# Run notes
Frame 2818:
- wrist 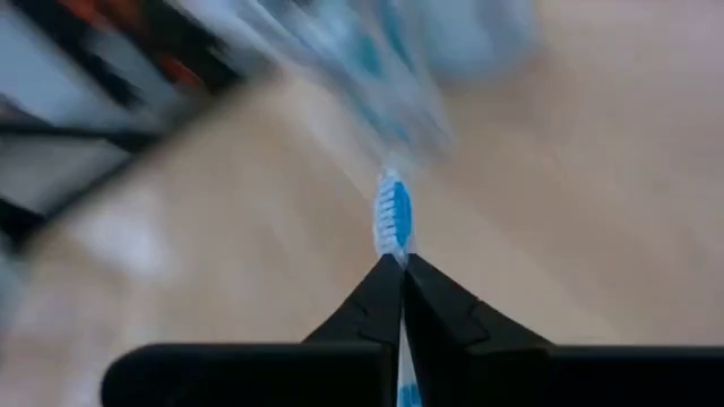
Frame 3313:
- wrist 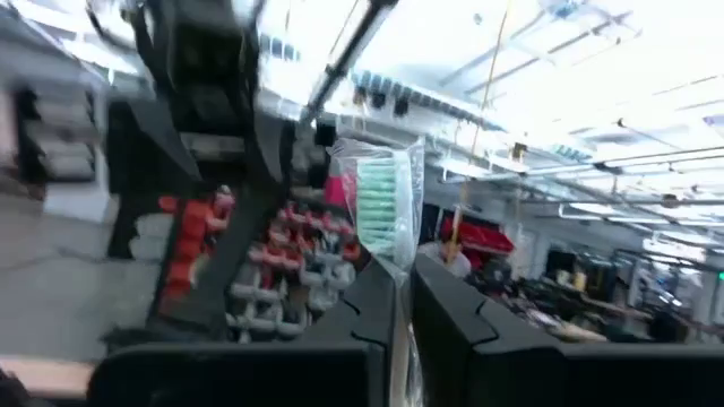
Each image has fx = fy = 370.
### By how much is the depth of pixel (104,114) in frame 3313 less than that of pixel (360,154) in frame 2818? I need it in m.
0.114

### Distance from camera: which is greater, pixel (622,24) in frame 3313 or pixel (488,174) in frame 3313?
pixel (488,174) in frame 3313

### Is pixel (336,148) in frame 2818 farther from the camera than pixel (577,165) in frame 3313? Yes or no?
No

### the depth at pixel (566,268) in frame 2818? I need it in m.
0.172

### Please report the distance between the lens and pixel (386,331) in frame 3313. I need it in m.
0.062

